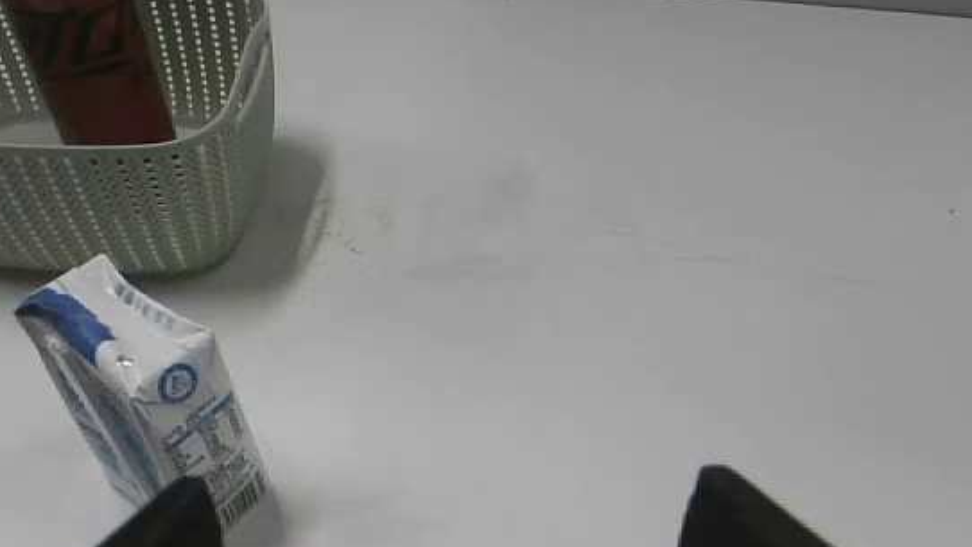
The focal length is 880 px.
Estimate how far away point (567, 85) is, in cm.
55.5
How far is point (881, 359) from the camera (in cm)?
40.3
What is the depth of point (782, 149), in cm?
50.5
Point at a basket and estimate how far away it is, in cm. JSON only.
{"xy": [103, 207], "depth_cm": 38.7}
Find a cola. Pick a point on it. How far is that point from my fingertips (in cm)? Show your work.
Where the fingertips would meet: pixel (454, 546), depth ≈ 12.1 cm
Cola: pixel (92, 63), depth ≈ 40.2 cm
Forward = object depth - fingertip depth = 40.2 - 12.1 = 28.1 cm
Right of the fingertips ≈ -16.7 cm
Down from the fingertips ≈ -16.1 cm
Distance = √(forward² + right² + down²) = √(28.1² + (-16.7)² + (-16.1)²) = 36.4 cm
